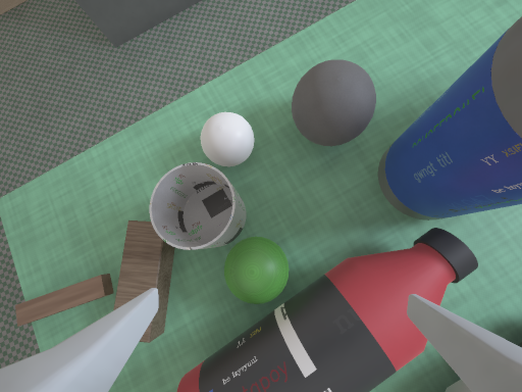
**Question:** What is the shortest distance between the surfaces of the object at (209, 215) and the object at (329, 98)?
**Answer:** 0.061 metres

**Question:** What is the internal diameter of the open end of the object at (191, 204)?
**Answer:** 0.049 metres

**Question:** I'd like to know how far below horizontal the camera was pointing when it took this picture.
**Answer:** 77°

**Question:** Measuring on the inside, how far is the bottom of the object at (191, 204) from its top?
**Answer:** 0.044 metres

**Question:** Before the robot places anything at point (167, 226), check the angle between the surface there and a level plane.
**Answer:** 88°

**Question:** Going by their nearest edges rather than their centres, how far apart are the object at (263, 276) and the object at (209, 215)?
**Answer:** 0.006 metres

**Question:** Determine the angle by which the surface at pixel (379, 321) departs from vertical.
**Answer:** 84°

